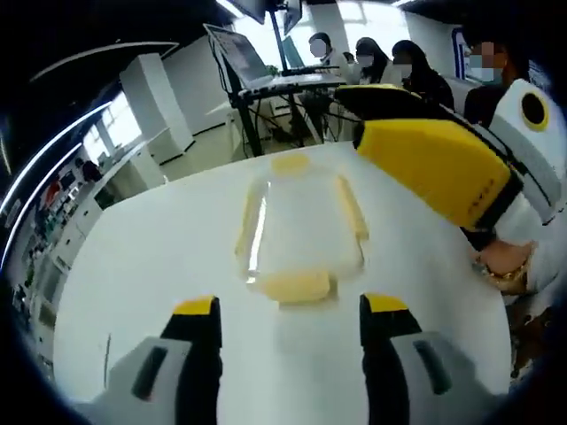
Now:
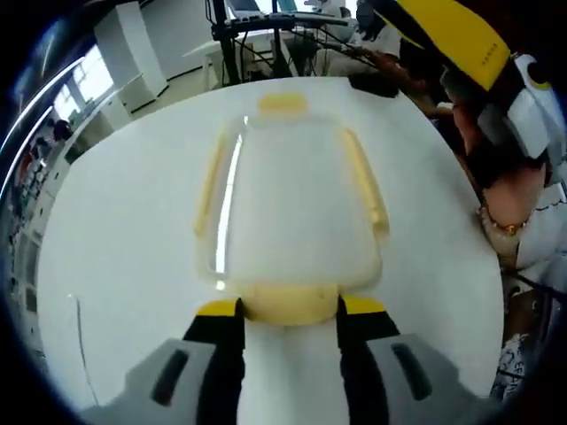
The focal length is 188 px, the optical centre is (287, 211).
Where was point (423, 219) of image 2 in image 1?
[420, 282]
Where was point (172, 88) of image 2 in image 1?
[198, 143]
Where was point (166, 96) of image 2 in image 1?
[193, 152]
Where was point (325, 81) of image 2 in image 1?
[335, 148]
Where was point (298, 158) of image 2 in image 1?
[308, 238]
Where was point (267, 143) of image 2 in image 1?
[282, 224]
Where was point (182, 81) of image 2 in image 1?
[208, 136]
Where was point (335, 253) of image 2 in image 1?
[336, 321]
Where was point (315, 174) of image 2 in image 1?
[323, 253]
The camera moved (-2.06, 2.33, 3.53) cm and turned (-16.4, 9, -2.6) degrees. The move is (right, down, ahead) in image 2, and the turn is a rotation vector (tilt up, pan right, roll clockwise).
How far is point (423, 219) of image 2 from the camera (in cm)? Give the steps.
Same point in image 1: (420, 282)
Lens distortion: too large to triangulate
Estimated depth: about 14.2 cm
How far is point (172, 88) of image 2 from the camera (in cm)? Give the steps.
Same point in image 1: (198, 143)
Lens distortion: too large to triangulate
Estimated depth: about 274.1 cm
